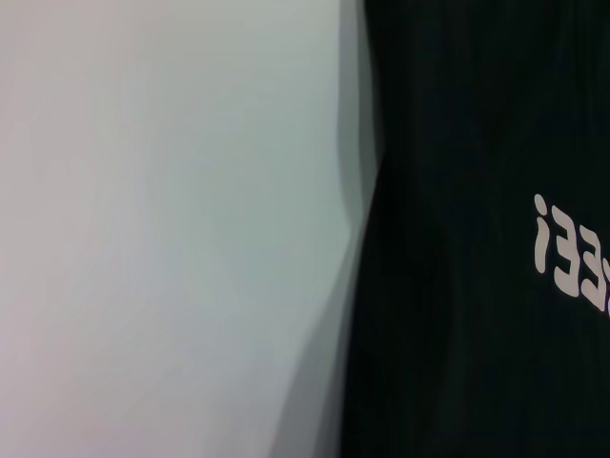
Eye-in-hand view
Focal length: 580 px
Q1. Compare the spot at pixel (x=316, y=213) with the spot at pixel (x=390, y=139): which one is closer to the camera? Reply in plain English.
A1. Of the spot at pixel (x=316, y=213) and the spot at pixel (x=390, y=139), nearest the camera position is the spot at pixel (x=316, y=213).

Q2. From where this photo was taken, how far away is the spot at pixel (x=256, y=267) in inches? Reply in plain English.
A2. The spot at pixel (x=256, y=267) lies at roughly 7.5 inches from the camera.

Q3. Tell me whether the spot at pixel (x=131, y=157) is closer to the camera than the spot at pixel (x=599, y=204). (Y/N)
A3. Y

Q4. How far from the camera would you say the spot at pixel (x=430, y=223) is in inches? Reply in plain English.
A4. From the lens, the spot at pixel (x=430, y=223) is about 9.5 inches away.

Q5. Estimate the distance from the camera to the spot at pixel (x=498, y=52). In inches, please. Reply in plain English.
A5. The z-distance from the camera to the spot at pixel (x=498, y=52) is 13.5 inches.

